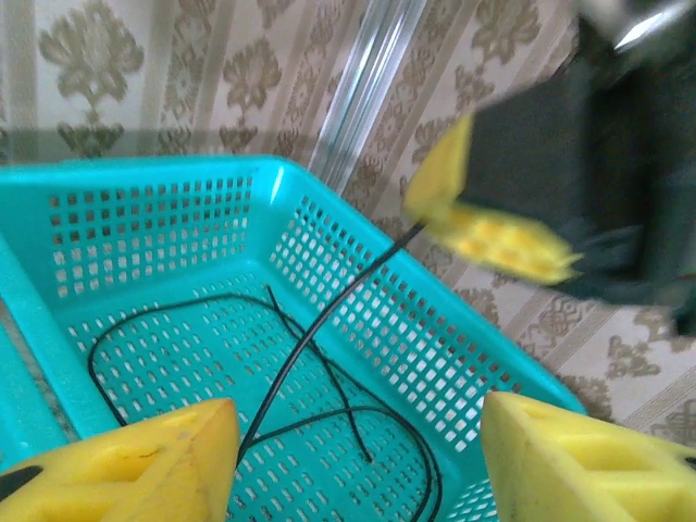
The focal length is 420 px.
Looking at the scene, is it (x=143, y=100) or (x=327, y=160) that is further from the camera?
(x=327, y=160)

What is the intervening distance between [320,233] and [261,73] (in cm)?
16.7

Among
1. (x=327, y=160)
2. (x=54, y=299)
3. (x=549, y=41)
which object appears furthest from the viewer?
(x=327, y=160)

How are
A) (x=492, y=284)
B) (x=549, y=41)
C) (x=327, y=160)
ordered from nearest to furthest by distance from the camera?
(x=549, y=41) < (x=492, y=284) < (x=327, y=160)

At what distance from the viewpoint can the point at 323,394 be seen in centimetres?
34.4

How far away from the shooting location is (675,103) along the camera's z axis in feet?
0.296

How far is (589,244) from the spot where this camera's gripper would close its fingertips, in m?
0.075

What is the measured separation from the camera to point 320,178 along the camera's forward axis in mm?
560

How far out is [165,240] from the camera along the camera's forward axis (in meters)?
0.350

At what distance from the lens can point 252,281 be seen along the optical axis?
1.360 feet

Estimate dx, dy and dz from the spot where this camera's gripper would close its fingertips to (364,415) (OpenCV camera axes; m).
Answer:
(0.009, 0.091, 0.249)

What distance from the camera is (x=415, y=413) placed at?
1.160 ft

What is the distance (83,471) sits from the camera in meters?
0.065

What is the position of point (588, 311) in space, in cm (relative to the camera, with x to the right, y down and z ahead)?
(23.4, 4.9, 41.5)

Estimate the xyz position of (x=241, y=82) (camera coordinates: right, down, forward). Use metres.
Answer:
(-0.104, -0.171, 0.401)

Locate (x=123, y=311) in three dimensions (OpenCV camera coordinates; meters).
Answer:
(-0.179, 0.039, 0.330)

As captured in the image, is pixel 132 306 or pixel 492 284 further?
pixel 492 284

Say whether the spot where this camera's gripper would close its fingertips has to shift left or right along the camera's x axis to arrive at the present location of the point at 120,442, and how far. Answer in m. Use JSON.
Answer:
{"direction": "left", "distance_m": 0.042}

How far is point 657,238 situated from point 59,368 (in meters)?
0.212

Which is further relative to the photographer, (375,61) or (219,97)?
(375,61)

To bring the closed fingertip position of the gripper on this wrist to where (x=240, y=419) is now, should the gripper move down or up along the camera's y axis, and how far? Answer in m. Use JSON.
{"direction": "down", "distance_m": 0.077}

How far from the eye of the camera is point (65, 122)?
0.313m

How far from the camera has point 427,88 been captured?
1.540 feet

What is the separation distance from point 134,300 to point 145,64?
0.186m

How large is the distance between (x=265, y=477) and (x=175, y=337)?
0.128 m

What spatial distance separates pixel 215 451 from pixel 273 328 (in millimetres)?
300

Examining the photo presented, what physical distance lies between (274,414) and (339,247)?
0.501ft
